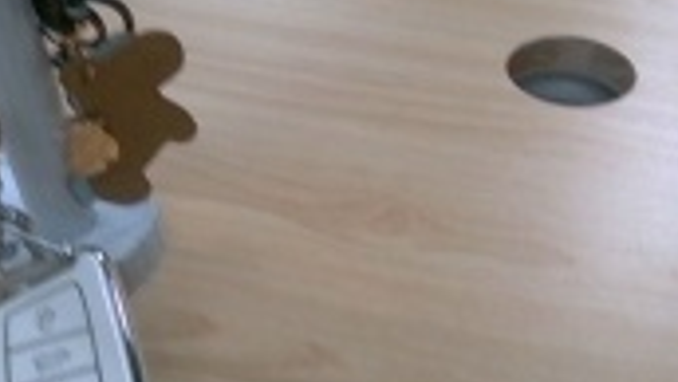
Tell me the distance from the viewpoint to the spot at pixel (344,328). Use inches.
9.7
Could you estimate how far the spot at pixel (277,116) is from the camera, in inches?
12.7
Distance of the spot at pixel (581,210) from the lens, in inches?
11.1
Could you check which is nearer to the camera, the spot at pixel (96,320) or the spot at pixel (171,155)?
spot at pixel (96,320)
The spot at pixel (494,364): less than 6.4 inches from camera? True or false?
false
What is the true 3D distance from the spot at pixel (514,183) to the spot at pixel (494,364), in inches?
3.1
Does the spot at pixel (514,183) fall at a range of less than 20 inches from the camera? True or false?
true
